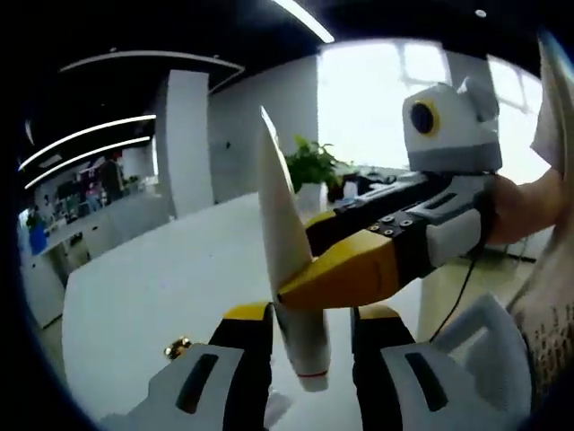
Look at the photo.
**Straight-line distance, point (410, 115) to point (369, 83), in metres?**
approximately 2.410 m

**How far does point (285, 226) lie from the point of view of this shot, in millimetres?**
approximately 80 mm

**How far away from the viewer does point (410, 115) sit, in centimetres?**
approximately 10.8 cm

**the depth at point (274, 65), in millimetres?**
approximately 2112 mm

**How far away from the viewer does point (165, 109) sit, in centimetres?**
approximately 167.9 cm

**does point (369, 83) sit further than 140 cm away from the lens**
yes

